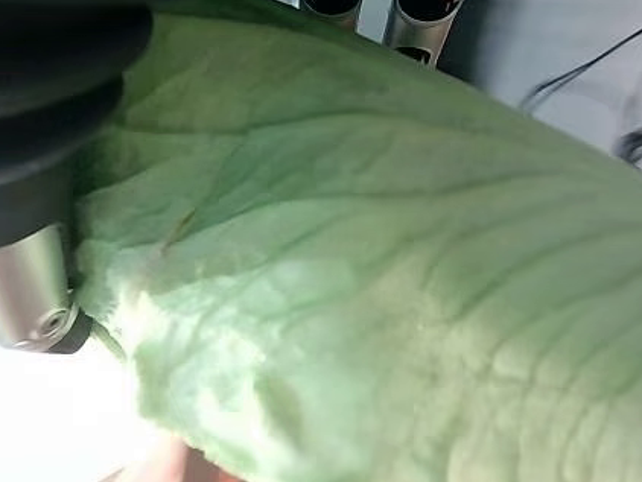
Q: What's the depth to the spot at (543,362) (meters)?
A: 0.092 m
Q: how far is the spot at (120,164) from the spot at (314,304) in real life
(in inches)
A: 1.7 in
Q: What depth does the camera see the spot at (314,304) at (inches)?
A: 3.4 in
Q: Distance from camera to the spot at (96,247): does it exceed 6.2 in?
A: no
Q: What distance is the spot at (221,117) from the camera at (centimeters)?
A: 8.8 cm
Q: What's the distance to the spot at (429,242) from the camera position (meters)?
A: 0.091 m
